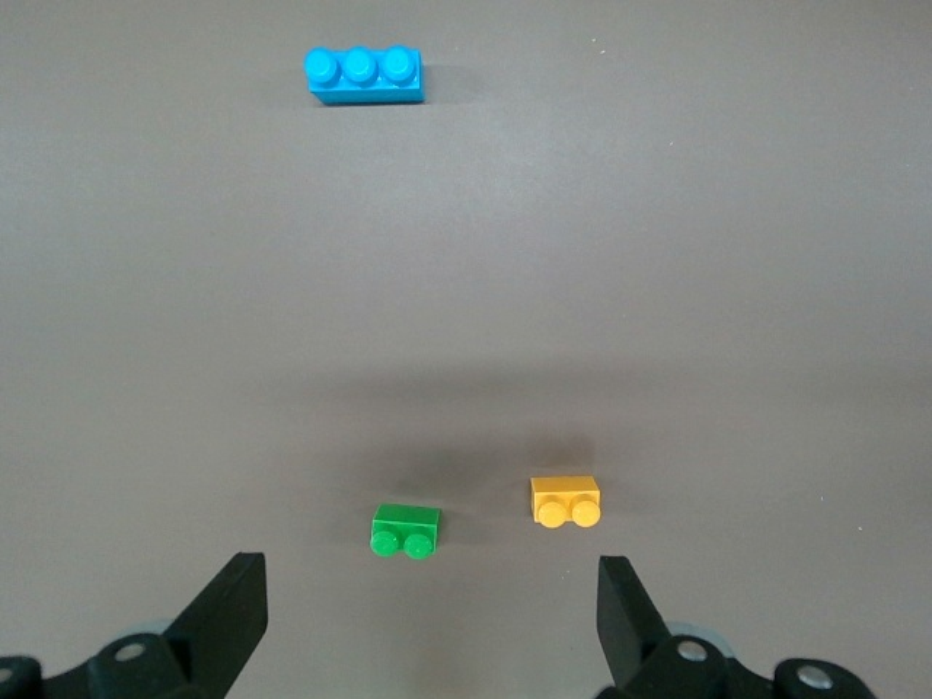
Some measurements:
Side to side, the width of the block at column 357, row 76 is about 5 centimeters.
When the green brick at column 405, row 527 and the block at column 357, row 76 are compared by distance to the camera, the closer is the block.
The real width of the green brick at column 405, row 527 is roughly 6 centimeters.
The span of the block at column 357, row 76 along its longest direction is 9 centimeters.
In the real scene, the green brick at column 405, row 527 and the block at column 357, row 76 are separated by 40 centimeters, point to point.
